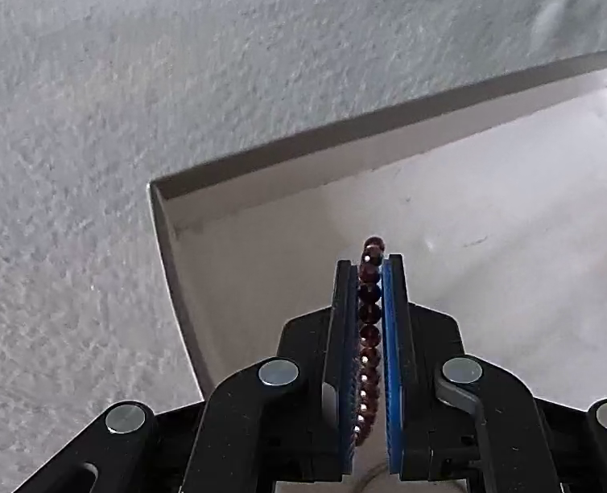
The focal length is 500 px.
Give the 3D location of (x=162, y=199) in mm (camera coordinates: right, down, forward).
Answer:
(-55, -16, 185)

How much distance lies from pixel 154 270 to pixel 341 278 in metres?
0.113

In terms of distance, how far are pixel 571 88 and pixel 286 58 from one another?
0.560ft

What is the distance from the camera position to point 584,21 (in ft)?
1.058

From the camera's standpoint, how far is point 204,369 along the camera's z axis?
0.159 metres

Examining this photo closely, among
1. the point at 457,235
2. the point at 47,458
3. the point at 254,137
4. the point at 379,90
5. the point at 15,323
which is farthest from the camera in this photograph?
the point at 379,90

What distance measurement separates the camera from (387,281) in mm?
110

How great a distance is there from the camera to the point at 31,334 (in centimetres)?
18.2

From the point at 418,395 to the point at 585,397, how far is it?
0.145 meters

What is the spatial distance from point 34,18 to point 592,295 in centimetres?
37.2

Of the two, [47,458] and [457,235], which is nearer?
[47,458]

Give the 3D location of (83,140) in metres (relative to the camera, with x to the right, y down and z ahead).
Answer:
(-0.114, -0.049, 0.233)

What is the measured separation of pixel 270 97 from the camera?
0.843ft

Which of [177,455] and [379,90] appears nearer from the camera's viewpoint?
[177,455]

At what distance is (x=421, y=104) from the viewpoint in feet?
0.688

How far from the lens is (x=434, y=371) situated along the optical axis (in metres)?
0.082

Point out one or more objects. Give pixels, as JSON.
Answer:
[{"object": "garnet bracelet", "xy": [370, 323]}]

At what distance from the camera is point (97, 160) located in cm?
22.7
